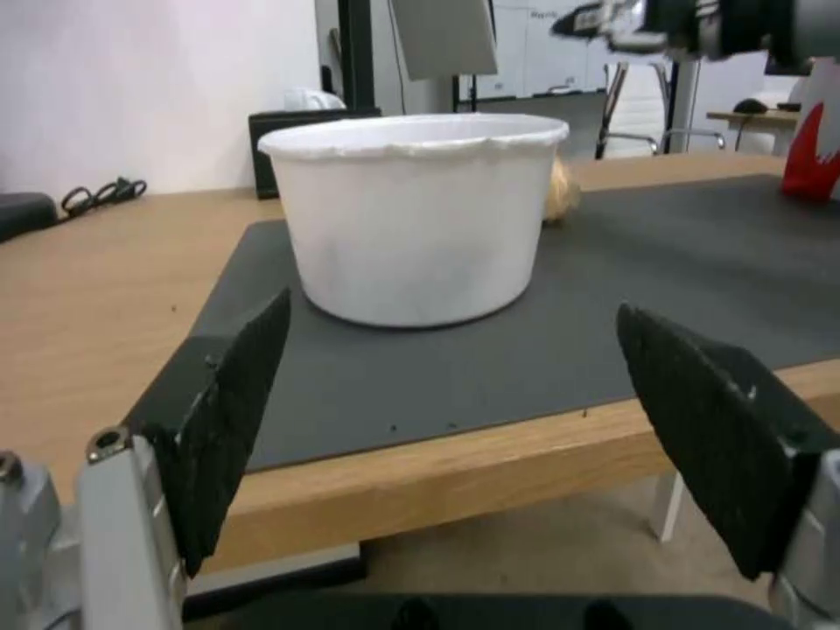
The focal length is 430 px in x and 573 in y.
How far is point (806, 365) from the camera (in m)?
0.238
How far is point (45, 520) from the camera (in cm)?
6.7
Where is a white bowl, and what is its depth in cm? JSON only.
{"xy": [416, 211], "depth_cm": 24.3}
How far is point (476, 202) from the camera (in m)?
0.249
